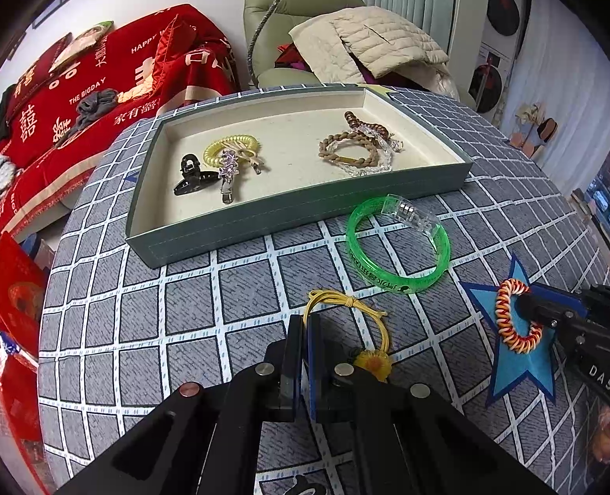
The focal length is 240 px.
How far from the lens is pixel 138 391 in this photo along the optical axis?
0.324 feet

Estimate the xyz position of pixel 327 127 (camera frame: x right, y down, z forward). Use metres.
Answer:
(0.026, -0.145, 0.266)

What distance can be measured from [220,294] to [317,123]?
235 mm

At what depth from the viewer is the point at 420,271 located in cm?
15.0

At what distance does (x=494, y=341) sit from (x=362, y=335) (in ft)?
0.32

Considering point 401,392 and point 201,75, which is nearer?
point 401,392

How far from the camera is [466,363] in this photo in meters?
0.11

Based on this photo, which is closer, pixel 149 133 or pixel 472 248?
pixel 472 248

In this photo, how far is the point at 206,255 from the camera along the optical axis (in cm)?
15.7

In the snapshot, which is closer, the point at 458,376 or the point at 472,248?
the point at 458,376

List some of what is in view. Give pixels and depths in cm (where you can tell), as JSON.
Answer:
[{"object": "yellow cord bracelet", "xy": [345, 301]}, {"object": "yellow coil tie", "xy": [233, 146]}, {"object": "tray", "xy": [295, 223], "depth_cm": 16.7}, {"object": "checked desk", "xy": [107, 344], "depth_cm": 11.3}, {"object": "green bangle", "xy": [397, 250]}]

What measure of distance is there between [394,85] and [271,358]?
0.80 metres

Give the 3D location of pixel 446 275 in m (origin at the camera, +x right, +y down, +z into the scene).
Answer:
(0.099, 0.019, 0.148)

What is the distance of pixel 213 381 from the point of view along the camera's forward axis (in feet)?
0.36

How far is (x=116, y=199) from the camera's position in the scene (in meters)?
0.20

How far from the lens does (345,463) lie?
0.08 metres

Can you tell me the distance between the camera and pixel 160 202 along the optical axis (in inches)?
7.34

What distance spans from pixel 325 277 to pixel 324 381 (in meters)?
0.08
